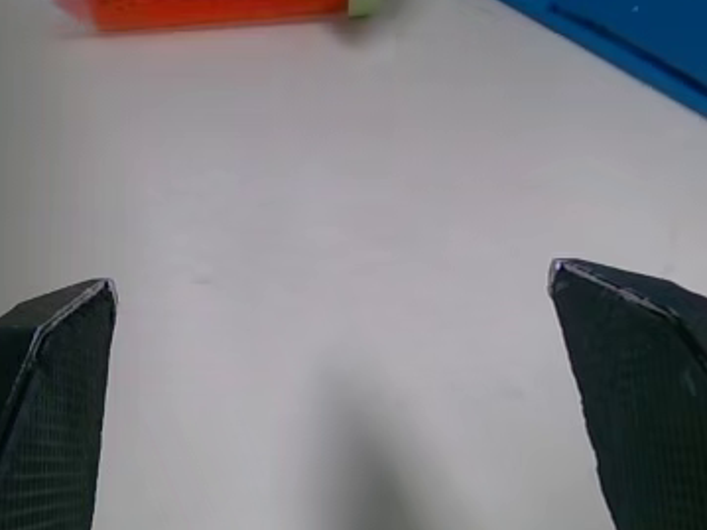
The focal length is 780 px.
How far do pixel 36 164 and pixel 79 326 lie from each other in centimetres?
16.1

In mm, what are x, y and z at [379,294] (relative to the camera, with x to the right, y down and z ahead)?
(6, 7, 199)

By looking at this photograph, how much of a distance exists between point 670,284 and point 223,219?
0.475ft

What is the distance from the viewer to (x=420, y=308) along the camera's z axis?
196mm

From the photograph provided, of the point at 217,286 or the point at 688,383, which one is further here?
the point at 217,286

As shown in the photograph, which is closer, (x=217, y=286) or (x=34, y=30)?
(x=217, y=286)

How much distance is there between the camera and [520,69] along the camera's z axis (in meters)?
0.265

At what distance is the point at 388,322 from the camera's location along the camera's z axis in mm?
193

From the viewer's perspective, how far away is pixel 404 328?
0.631ft

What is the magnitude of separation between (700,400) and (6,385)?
0.062 metres

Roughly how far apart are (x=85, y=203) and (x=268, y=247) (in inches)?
2.18

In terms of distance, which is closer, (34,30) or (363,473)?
(363,473)

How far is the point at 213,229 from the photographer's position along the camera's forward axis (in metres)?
0.211

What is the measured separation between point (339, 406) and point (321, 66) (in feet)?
0.420

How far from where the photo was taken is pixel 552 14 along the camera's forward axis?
10.92 inches

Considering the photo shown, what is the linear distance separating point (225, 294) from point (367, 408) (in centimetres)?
4.7

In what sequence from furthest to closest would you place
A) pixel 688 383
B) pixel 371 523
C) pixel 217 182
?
pixel 217 182 → pixel 371 523 → pixel 688 383

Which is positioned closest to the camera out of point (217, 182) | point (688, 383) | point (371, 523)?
point (688, 383)

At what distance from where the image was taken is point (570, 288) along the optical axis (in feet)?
0.324

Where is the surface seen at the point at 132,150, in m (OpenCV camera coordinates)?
(-0.066, -0.035, 0.230)

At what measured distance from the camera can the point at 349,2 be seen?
0.268 m

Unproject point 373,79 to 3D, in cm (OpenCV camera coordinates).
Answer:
(0.6, -6.0, 25.6)

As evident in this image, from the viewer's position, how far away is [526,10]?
0.283m
